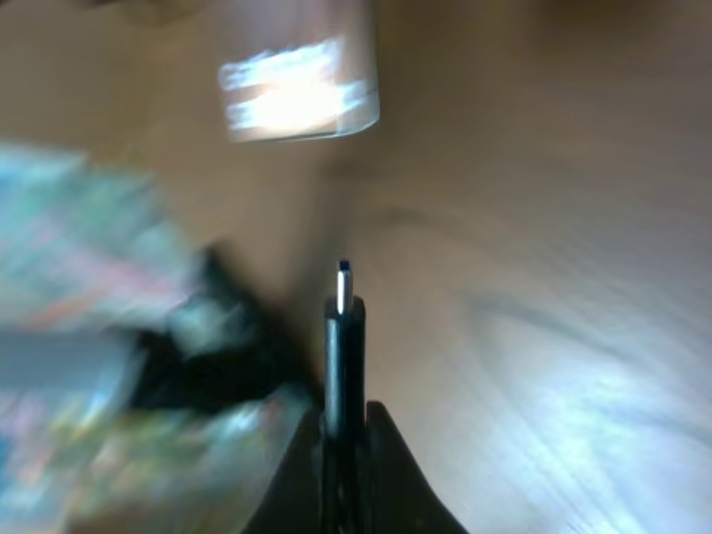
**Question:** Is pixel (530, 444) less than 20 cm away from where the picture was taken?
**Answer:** No.

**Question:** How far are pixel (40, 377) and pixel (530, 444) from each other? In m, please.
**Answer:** Approximately 0.322 m.

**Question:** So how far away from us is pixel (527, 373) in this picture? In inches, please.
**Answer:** Approximately 11.9 in.

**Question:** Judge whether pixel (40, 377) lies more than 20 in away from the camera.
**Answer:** No.

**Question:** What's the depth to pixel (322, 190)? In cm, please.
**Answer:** Approximately 44.6 cm.

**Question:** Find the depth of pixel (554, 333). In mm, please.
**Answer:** Approximately 289 mm.

